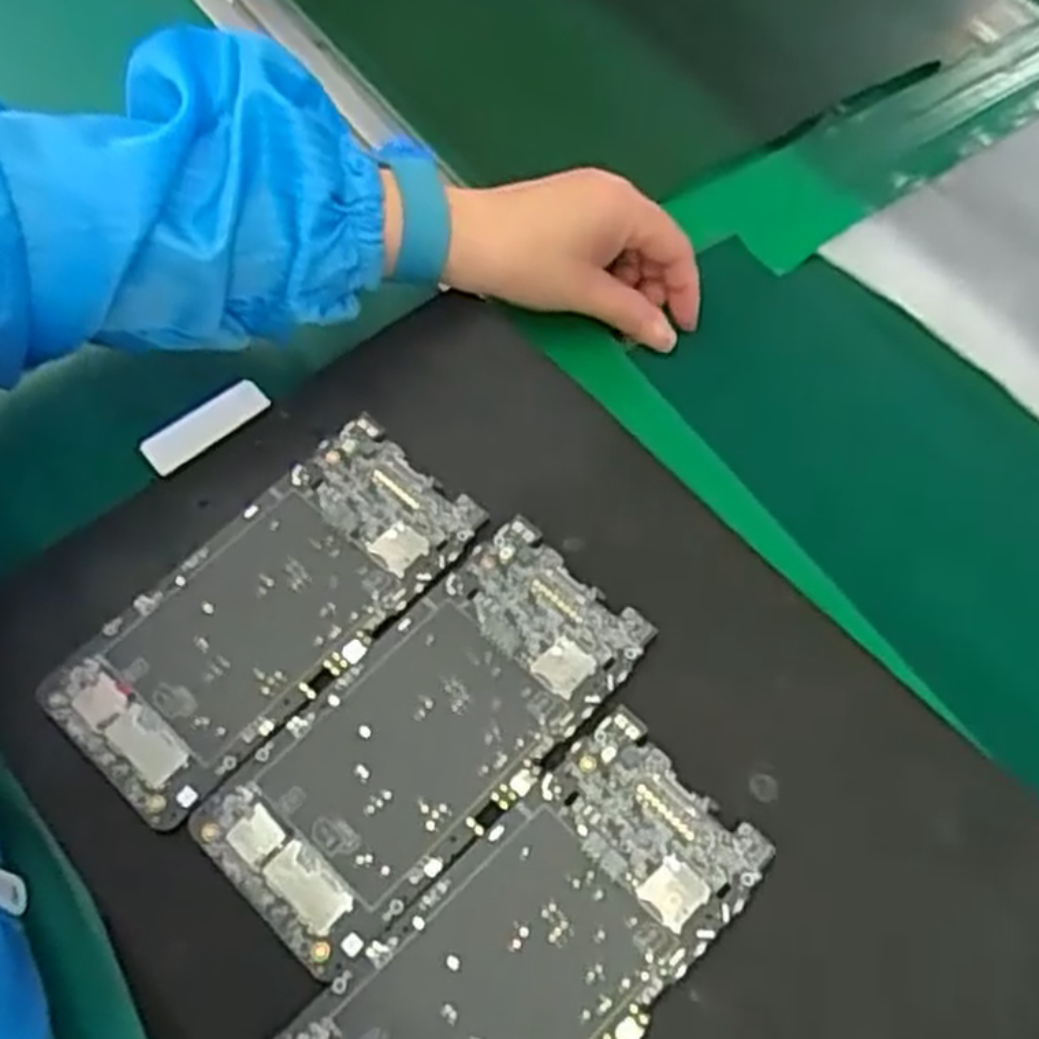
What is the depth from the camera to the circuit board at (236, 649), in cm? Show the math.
Edges: (98, 768), (419, 471)
True size across the line of sight: about 15.8 cm
Size in the image = sqrt((419 - 98)^2 + (768 - 471)^2) = 437 px
Focal length: about 1050 px
Distance = focal length * true size / size in the image = 1050 * 15.8 / 437 = 38.0 cm
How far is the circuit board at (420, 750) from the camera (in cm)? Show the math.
Edges: (256, 908), (587, 586)
True size across the line of sight: about 15.7 cm
Size in the image = sqrt((587 - 256)^2 + (908 - 586)^2) = 462 px
Distance = focal length * true size / size in the image = 1050 * 15.7 / 462 = 35.7 cm
